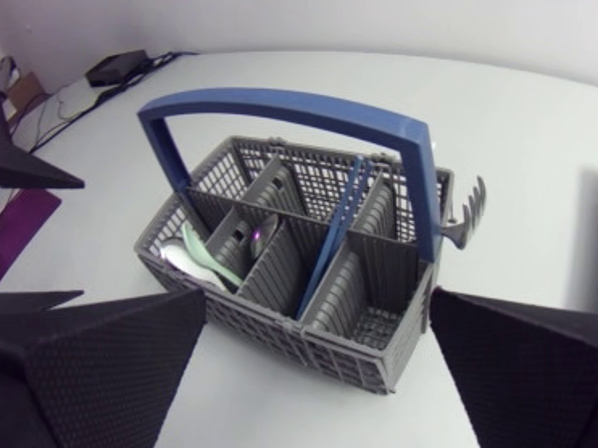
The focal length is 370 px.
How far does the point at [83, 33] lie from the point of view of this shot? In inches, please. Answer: Estimated at 43.5 inches.
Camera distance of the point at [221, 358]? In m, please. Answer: Approximately 0.330 metres.
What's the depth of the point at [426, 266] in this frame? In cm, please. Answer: That's 21.1 centimetres.
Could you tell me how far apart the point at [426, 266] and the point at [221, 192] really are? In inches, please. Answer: 10.0 inches or so.
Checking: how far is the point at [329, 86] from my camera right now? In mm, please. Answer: About 609 millimetres.
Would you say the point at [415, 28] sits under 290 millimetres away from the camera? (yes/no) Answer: No.
